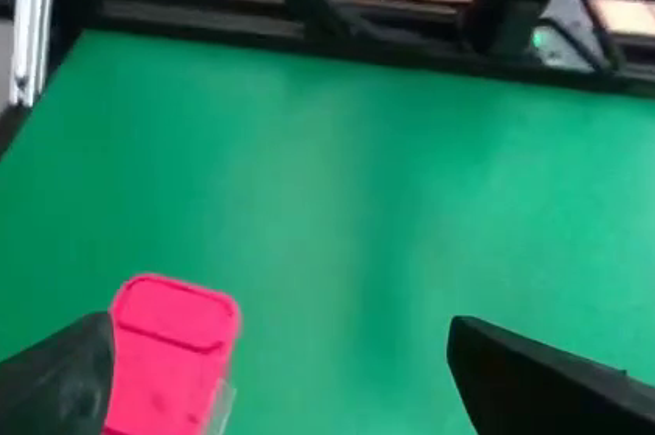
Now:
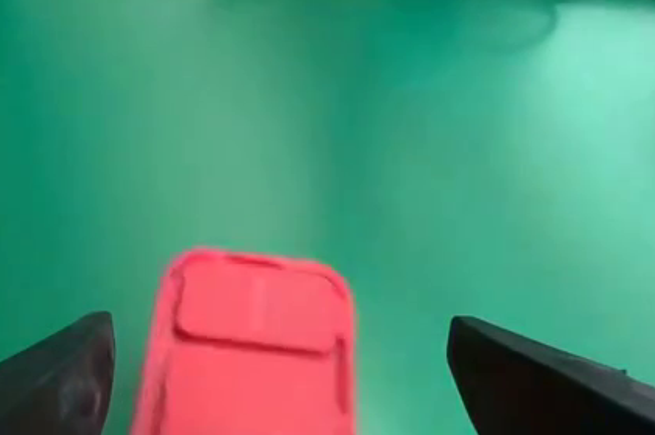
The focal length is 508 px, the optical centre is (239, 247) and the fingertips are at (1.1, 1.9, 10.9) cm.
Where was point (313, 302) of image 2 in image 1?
[208, 318]
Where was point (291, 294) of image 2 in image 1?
[194, 310]
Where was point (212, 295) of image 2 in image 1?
[146, 304]
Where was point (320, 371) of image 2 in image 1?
[199, 362]
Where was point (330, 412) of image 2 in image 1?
[198, 388]
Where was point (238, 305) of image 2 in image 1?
[160, 312]
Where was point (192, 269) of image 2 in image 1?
[138, 286]
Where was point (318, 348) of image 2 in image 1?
[200, 347]
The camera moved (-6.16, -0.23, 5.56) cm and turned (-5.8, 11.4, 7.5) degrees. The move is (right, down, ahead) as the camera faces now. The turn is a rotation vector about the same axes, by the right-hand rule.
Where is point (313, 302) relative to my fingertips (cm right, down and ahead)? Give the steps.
Same point in image 1: (208, 318)
Lens distortion: small
Without the rotation = (208, 318) rotated by (5.8, -11.4, -7.5) degrees = (111, 278)
Shift in x = 111 - 313 = -202 px
Pixels from centre = 111 - 239 = -128 px
Depth = (focal length * move right - pixels from centre * move ahead) / shift = (508 * (-6.16) - (-128) * 5.56) / (-202) = (-3129.28 - (-711.68)) / (-202) = -2417.6 / (-202) = 12.0 cm
Right of the camera = (x - centre x) * depth / focal length = (313 - 239) * 12.0 / 508 = 1.7 cm
Down from the camera = (y - centre y) * depth / focal length = (302 - 247) * 12.0 / 508 = 1.3 cm
Offset = (right, down, depth) - fingertips = (1.7, 1.3, 12.0) - (1.1, 1.9, 10.9) = (0.6, -0.6, 1.1) cm
If I closed now, would that point be between the fingertips? maybe
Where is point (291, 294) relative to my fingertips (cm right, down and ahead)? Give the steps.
Same point in image 1: (194, 310)
Lens distortion: small
Without the rotation = (194, 310) rotated by (5.8, -11.4, -7.5) degrees = (96, 272)
Shift in x = 96 - 291 = -195 px
Pixels from centre = 96 - 239 = -143 px
Depth = (focal length * move right - pixels from centre * move ahead) / shift = (508 * (-6.16) - (-143) * 5.56) / (-195) = (-3129.28 - (-795.08)) / (-195) = -2334.2 / (-195) = 12.0 cm
Right of the camera = (x - centre x) * depth / focal length = (291 - 239) * 12.0 / 508 = 1.2 cm
Down from the camera = (y - centre y) * depth / focal length = (294 - 247) * 12.0 / 508 = 1.1 cm
Offset = (right, down, depth) - fingertips = (1.2, 1.1, 12.0) - (1.1, 1.9, 10.9) = (0.1, -0.8, 1.1) cm
If I closed now, would that point be between the fingertips? maybe
